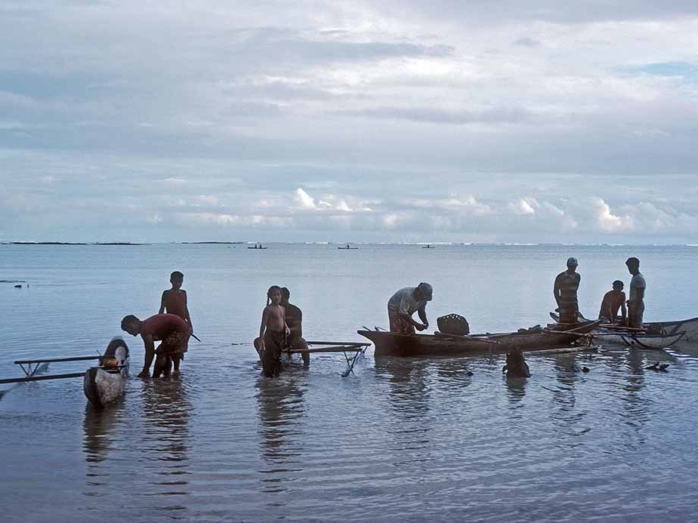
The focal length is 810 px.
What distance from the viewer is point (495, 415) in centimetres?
1299

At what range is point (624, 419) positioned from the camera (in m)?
12.7

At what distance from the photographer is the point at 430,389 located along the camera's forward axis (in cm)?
1540

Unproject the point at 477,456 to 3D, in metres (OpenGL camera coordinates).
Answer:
(1.65, -2.51, -10.46)

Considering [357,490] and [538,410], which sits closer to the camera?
[357,490]

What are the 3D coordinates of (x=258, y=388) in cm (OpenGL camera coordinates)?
(-174, -244, -1554)

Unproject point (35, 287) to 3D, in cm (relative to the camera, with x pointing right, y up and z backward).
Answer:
(-2148, -176, -5503)

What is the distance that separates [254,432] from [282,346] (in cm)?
482

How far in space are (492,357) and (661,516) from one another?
37.8 ft

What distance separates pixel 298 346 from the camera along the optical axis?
57.8 feet

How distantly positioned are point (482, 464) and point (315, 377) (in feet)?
23.7

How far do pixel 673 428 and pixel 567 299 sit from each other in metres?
9.56

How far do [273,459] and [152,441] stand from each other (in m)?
1.94

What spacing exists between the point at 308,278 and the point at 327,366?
53.5 metres

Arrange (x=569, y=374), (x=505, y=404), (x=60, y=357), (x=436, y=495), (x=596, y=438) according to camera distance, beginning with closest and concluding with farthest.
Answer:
(x=436, y=495) < (x=596, y=438) < (x=505, y=404) < (x=569, y=374) < (x=60, y=357)

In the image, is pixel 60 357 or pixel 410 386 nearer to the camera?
pixel 410 386

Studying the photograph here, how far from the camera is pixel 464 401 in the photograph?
14.2 m

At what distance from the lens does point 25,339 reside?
24545 mm

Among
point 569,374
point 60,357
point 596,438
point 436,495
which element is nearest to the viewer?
point 436,495

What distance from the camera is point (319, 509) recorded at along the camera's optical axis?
27.6ft

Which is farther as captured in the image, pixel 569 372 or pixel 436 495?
pixel 569 372

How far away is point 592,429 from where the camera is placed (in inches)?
475

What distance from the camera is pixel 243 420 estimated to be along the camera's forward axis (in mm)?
12494
